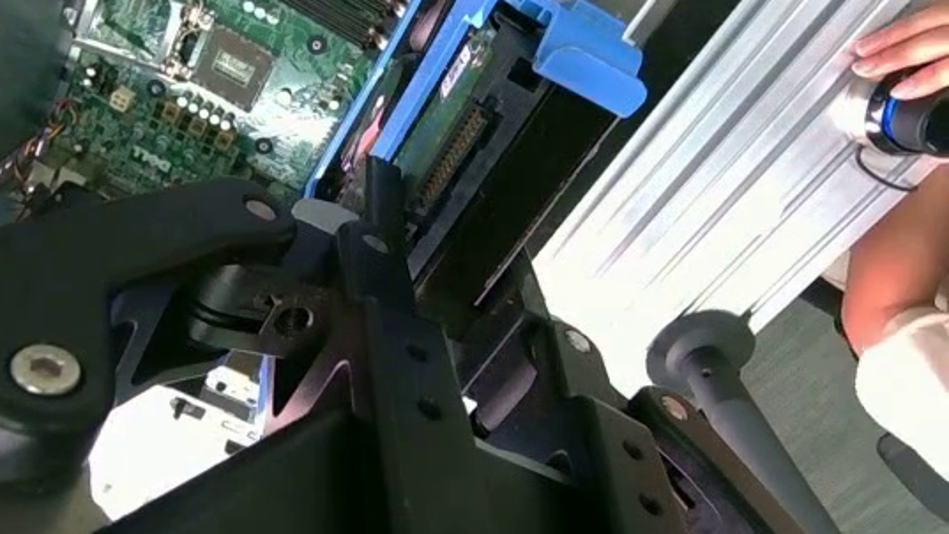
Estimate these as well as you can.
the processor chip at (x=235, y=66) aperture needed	1.6 in
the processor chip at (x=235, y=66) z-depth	16.7 in
